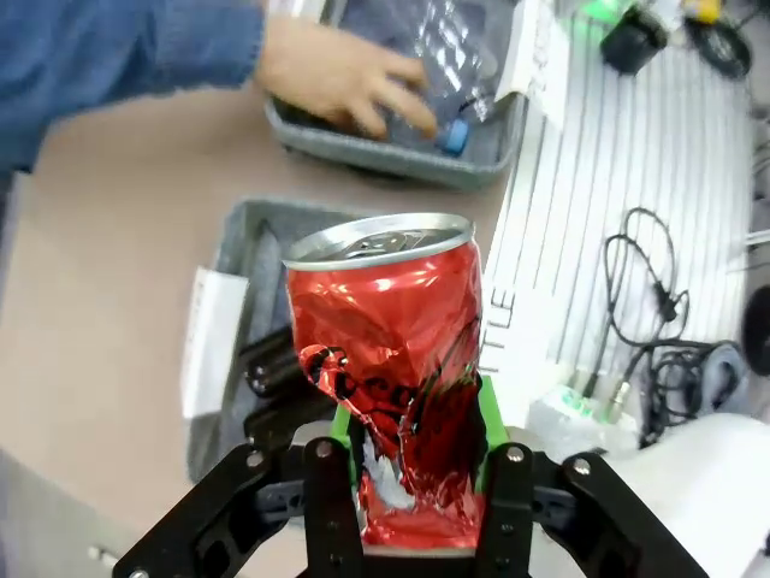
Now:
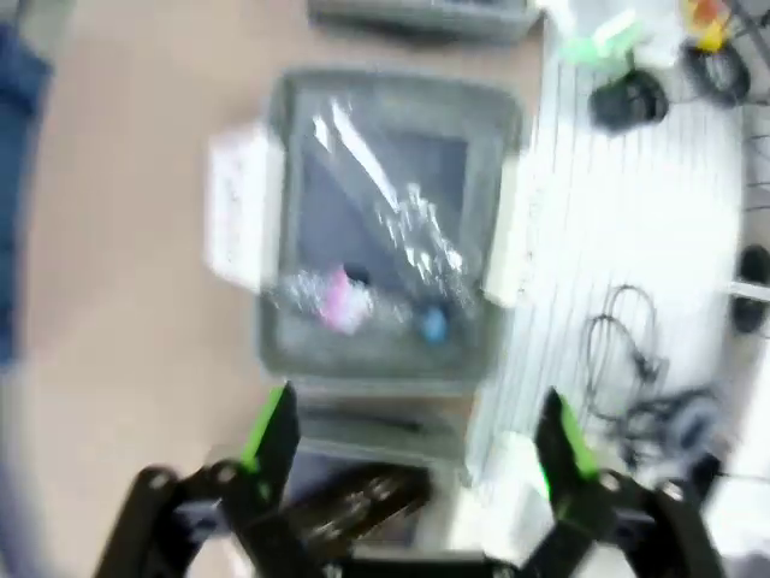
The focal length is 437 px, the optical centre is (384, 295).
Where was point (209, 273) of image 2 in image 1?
hidden
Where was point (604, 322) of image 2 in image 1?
[621, 241]
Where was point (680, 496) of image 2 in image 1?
on the gripper
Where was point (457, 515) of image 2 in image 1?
hidden
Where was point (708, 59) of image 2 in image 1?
[707, 34]
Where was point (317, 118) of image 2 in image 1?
out of view
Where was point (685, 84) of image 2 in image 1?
[688, 52]
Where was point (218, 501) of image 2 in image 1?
on the gripper
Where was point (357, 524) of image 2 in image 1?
hidden
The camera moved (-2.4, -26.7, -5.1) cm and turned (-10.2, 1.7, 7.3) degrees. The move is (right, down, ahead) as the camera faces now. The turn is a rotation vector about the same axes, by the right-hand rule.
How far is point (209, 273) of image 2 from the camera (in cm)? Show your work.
Match in image 1: hidden, so can't triangulate
Depth ≈ 44.6 cm
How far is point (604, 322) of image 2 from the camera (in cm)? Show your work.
Match in image 1: (621, 241)
Lens distortion: too large to triangulate
Depth ≈ 61.7 cm
